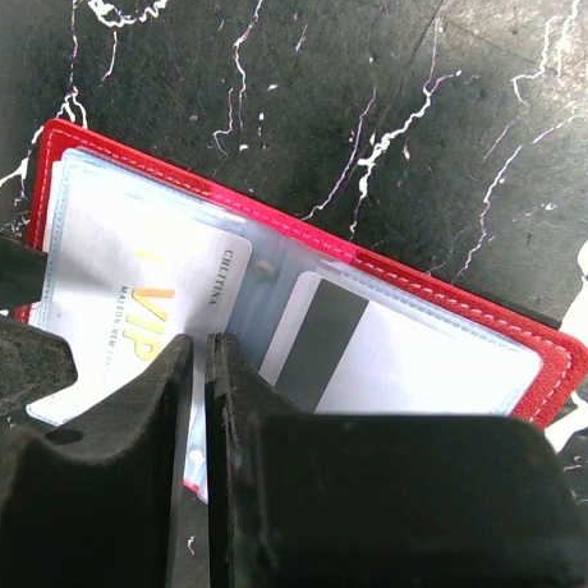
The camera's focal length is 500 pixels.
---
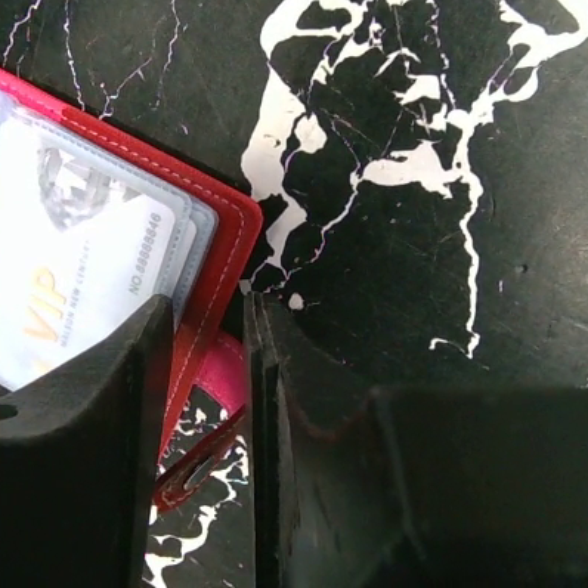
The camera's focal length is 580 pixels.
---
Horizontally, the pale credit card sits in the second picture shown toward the left.
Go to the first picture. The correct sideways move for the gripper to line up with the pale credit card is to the left.
